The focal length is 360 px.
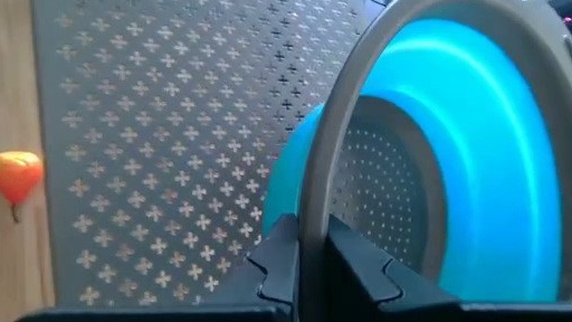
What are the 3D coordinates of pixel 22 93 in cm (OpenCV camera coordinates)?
(-20.1, -5.1, 26.9)

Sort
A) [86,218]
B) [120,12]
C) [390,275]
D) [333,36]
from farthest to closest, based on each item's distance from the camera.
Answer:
[333,36]
[120,12]
[86,218]
[390,275]

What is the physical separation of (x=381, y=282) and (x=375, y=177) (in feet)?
0.478

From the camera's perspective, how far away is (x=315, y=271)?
89 mm

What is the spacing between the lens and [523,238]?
0.679ft

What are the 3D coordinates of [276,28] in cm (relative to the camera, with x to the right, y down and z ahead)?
(-0.6, -8.6, 23.5)

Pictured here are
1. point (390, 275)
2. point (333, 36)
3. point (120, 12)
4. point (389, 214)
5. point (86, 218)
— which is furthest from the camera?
point (333, 36)

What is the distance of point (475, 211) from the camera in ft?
0.719

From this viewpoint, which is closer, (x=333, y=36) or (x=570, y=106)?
(x=570, y=106)

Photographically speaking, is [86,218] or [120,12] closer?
[86,218]

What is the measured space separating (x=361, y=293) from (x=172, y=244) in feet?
0.437

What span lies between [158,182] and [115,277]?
0.156 feet

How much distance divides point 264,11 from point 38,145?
197mm

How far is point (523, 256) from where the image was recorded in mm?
205

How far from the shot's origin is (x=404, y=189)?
214mm

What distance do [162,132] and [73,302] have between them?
87 millimetres

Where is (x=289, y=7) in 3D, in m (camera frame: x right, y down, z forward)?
(0.003, -0.103, 0.244)

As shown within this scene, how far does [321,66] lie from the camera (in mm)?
249

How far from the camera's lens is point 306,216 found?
0.304 feet

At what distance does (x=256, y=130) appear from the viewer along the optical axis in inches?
8.40

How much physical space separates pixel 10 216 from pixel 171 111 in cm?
16.5

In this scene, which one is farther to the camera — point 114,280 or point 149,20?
point 149,20

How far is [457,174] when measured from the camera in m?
0.220
